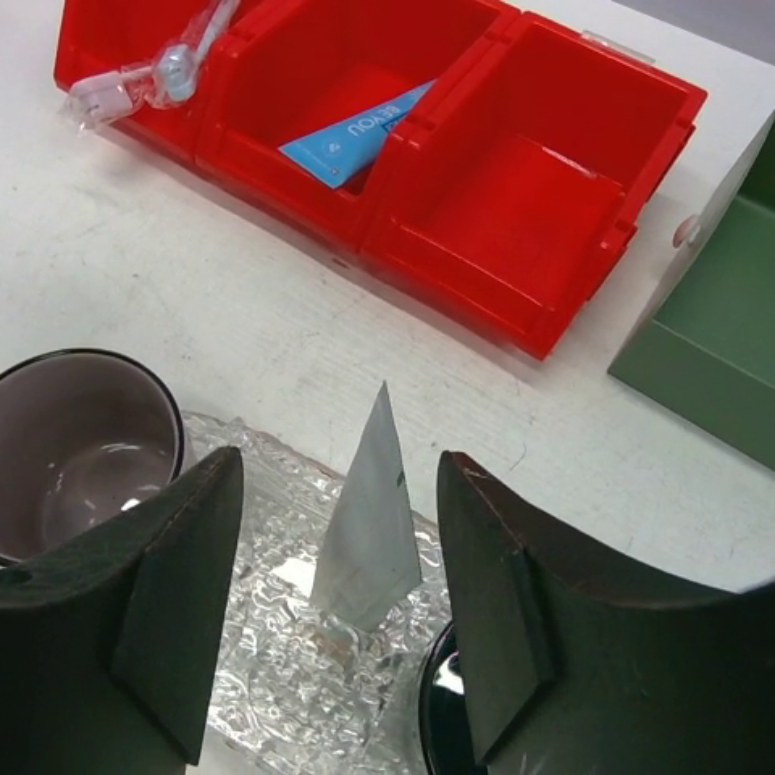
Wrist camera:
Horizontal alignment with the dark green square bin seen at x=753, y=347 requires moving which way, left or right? right
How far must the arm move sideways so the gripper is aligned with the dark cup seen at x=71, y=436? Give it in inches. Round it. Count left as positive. 5
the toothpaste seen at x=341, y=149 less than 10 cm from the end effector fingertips no
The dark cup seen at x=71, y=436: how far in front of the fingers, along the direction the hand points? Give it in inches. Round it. 4
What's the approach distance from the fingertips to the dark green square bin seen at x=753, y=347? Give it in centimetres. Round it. 17
